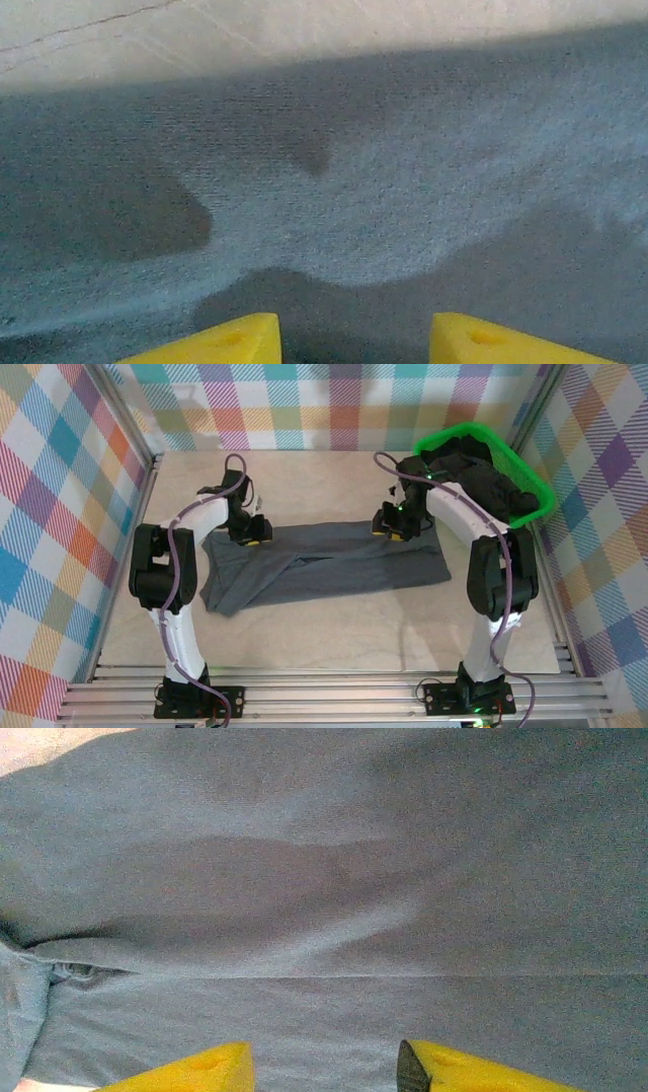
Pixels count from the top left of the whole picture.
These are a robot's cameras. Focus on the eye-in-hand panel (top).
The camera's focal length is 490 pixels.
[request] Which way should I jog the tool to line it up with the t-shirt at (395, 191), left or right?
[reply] Pretty sure it's right.
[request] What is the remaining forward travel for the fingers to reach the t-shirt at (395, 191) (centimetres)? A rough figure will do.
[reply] Still 4 centimetres.
